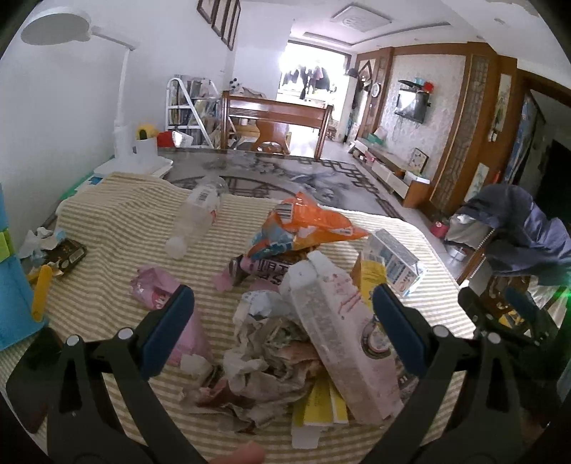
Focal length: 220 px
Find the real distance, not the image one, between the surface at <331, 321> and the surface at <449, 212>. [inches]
106.7 inches
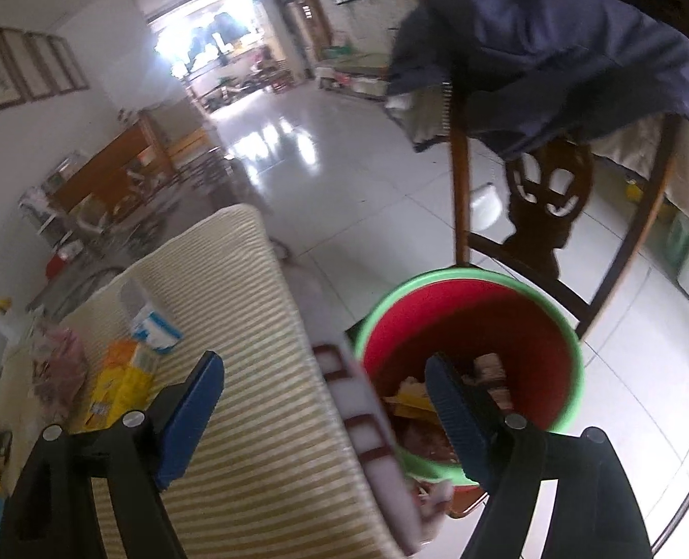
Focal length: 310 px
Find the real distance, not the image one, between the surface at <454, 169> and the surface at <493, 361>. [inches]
13.9 inches
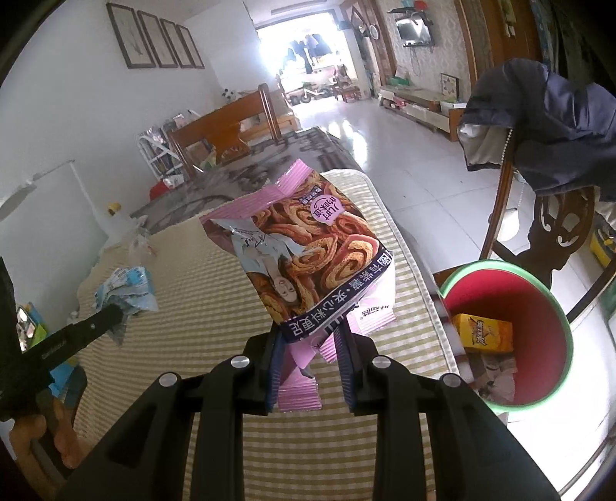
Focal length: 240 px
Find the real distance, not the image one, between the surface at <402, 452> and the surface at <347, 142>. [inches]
113.4 inches
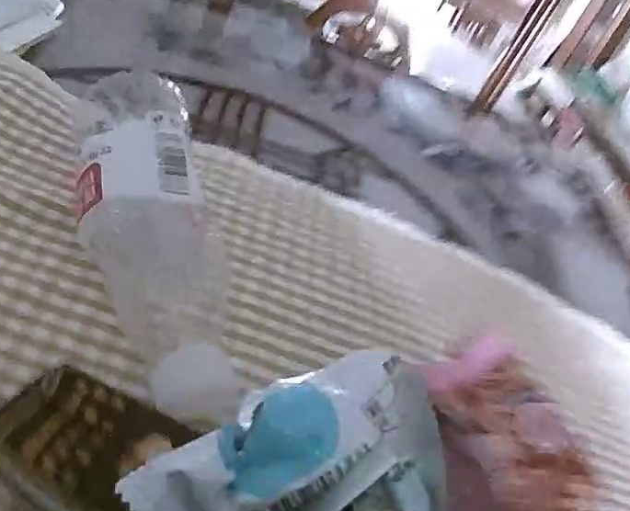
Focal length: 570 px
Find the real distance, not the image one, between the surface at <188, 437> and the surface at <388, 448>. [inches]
4.0 inches
